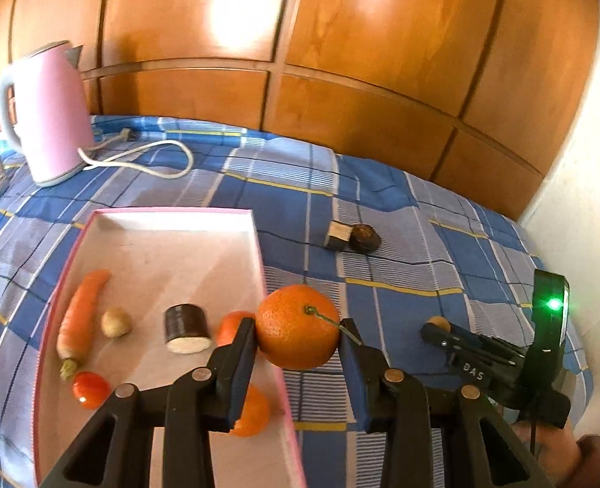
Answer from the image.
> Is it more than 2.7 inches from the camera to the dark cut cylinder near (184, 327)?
yes
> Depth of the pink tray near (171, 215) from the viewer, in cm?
25.7 centimeters
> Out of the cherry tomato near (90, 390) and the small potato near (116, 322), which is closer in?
the cherry tomato
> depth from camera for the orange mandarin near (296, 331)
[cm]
9.9 centimeters
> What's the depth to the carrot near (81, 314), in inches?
5.9 inches
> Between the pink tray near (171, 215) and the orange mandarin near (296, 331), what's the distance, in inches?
8.6 inches
